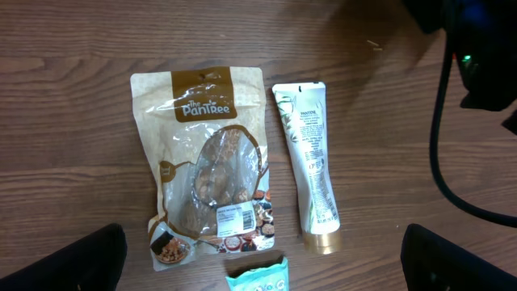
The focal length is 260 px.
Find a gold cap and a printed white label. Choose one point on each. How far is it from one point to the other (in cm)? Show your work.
Gold cap: pixel (321, 243), depth ≈ 31.1 cm
Printed white label: pixel (236, 215), depth ≈ 31.5 cm
Difference in the image plane ≈ 10.7 cm
Depth difference = 31.5 − 31.1 = 0.4 cm
Straight-line distance = √(difference in the image plane² + depth difference²) = √(10.7² + 0.4²) = 10.7 cm
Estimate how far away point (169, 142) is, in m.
0.28
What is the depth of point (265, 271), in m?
0.34
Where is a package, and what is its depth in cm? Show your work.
Location: (199, 107)
Edges: (196, 70), (212, 253)
Span in pixels = √((212 − 196)² + (253 − 70)²) = 184 px
Real span ≈ 21.7 cm
Distance = focal length × real span ÷ span in pixels = 260 × 21.7 ÷ 184 = 30.7 cm
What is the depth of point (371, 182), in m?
0.38
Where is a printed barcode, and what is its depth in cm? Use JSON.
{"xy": [248, 225], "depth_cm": 32.1}
